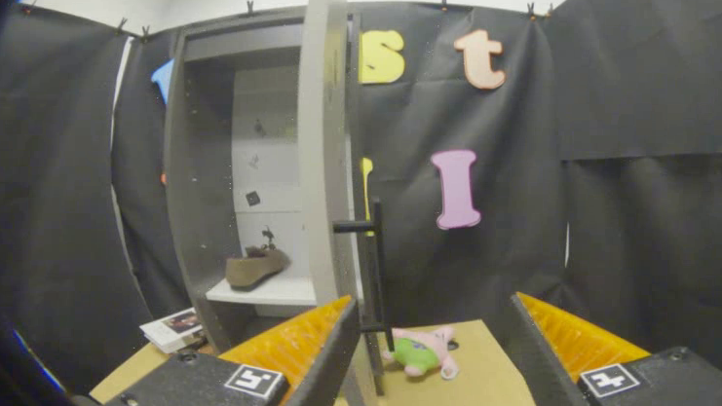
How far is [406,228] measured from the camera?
1106 mm

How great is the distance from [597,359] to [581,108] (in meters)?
1.107

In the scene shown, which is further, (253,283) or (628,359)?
(253,283)

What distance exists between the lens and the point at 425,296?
3.705ft

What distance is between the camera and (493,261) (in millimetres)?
1088

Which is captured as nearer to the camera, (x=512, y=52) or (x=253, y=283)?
(x=253, y=283)

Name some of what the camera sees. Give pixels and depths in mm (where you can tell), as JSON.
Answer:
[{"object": "grey shoe cabinet", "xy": [188, 213], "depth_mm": 620}, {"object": "white shelf", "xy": [262, 293], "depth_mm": 642}, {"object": "black bar handle", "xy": [376, 263]}, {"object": "booklet", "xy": [172, 328]}]

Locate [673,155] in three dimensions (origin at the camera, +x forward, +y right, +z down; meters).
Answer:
(0.496, 0.798, -0.124)

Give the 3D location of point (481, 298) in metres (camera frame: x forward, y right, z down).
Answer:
(1.108, 0.450, 0.439)

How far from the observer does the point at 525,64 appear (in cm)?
98.8

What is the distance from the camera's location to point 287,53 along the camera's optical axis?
0.571 meters

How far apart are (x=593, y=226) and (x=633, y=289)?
311 mm

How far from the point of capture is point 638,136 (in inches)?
24.02

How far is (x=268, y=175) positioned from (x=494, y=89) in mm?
873

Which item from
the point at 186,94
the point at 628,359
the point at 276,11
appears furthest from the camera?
the point at 276,11

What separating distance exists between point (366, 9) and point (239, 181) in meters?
0.904

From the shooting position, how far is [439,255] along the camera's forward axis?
110.8 cm

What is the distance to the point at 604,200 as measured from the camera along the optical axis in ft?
2.668
